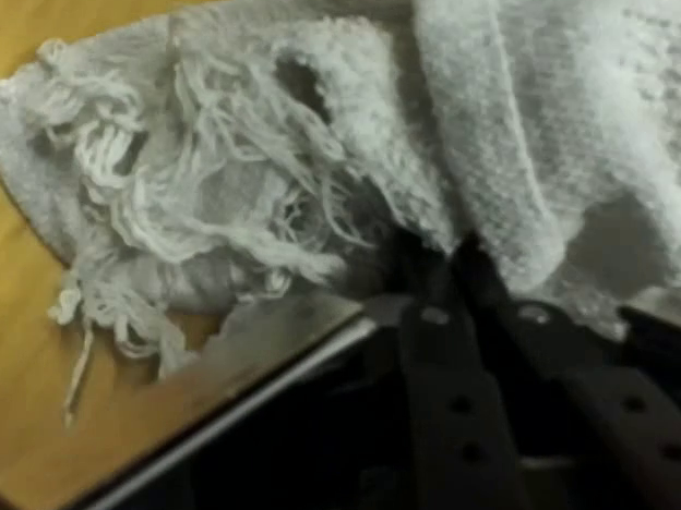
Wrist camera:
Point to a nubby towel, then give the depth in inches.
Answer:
<546, 104>, 5.5 in
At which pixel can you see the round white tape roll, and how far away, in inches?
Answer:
There isn't a round white tape roll in this view.
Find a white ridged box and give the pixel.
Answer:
I don't see the white ridged box anywhere in the frame.
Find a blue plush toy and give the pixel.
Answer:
I can't find the blue plush toy in this picture.
